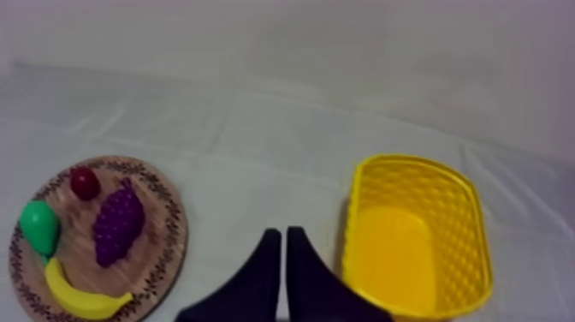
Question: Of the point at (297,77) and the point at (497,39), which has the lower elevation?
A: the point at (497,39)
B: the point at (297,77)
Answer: B

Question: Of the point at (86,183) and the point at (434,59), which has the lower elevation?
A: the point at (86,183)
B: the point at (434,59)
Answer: A

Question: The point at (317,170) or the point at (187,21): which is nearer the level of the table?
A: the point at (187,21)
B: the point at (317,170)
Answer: B

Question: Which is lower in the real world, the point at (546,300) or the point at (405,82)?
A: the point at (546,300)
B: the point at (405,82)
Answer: A

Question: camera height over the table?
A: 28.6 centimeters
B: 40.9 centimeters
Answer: B

